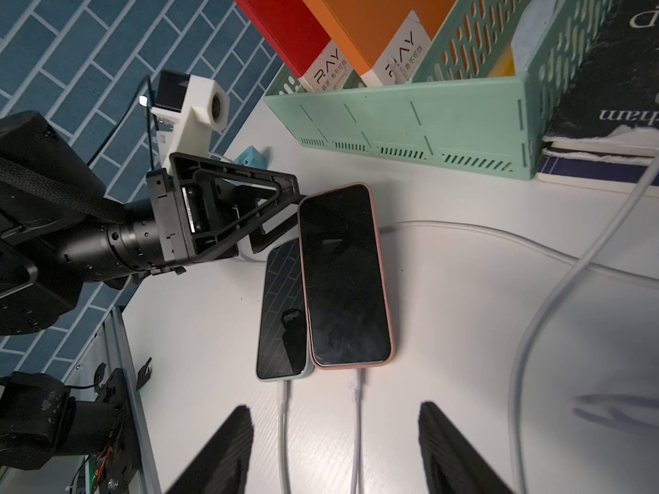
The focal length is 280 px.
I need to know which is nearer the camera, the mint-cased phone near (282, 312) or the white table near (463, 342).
white table
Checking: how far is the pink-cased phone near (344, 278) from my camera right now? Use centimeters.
23.7
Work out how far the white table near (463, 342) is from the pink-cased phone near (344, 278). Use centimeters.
10.0
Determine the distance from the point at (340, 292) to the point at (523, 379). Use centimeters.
13.4
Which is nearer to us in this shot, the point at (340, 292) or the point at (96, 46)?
point at (340, 292)
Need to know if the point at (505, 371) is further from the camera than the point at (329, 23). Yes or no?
No.
